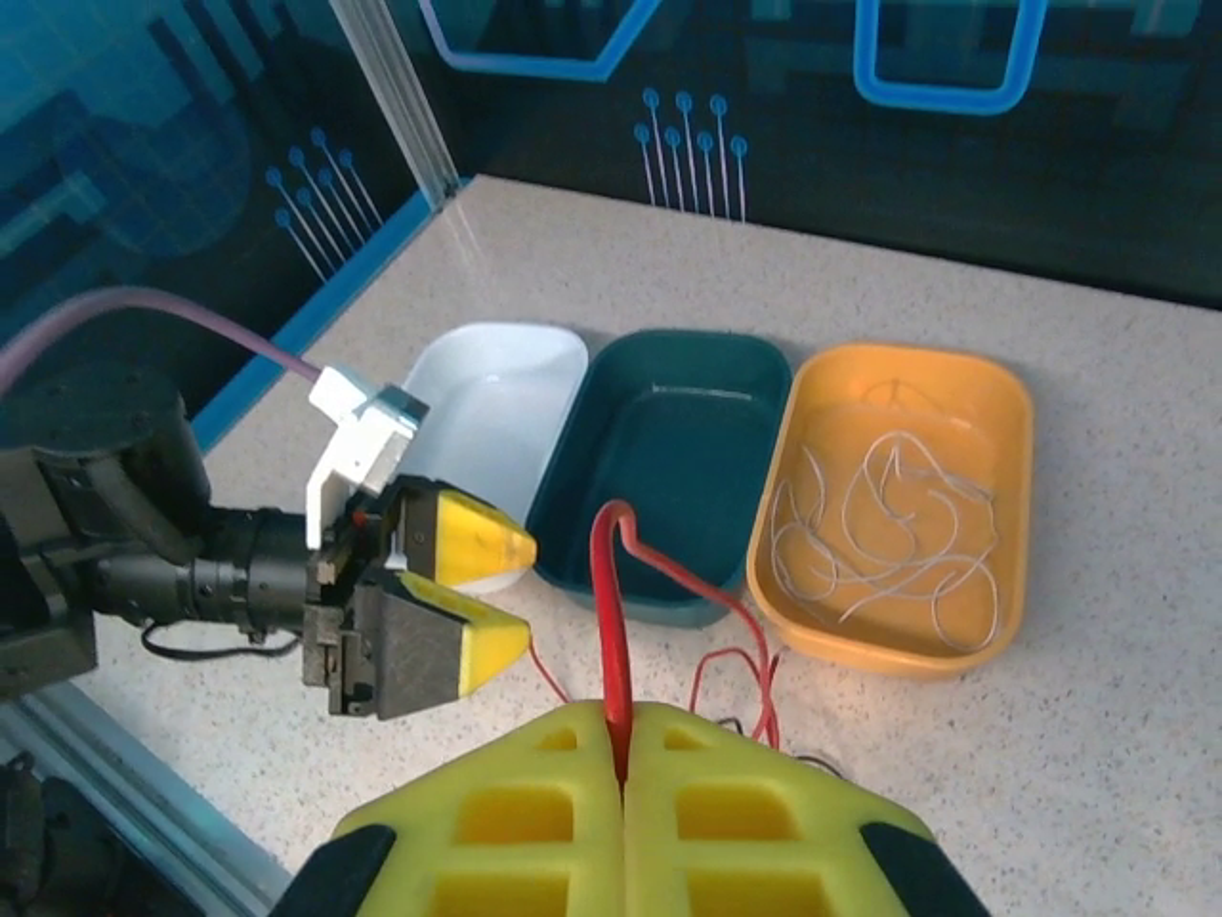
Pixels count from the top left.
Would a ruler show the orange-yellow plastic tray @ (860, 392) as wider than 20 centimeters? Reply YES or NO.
NO
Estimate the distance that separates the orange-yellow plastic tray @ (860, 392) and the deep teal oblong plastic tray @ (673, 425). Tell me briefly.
Approximately 15.5 centimeters.
